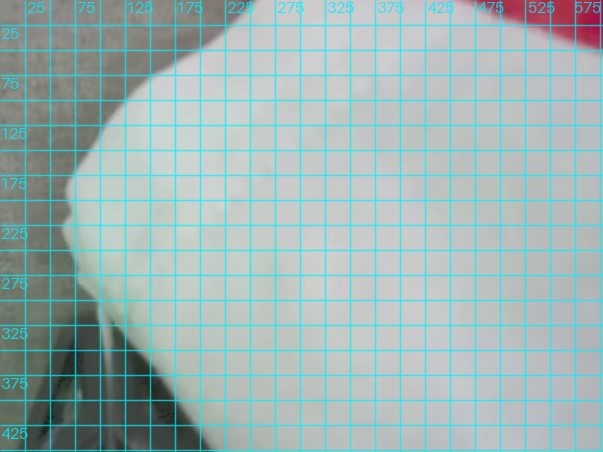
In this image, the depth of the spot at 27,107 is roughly 3.8 inches.
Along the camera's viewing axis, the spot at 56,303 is 3.6 inches out.
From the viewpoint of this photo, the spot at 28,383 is 3.4 inches away.
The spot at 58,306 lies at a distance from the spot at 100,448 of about 1.1 inches.
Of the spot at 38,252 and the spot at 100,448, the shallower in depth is the spot at 100,448.
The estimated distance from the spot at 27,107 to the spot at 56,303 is 1.2 inches.
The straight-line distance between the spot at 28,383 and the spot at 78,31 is 2.2 inches.
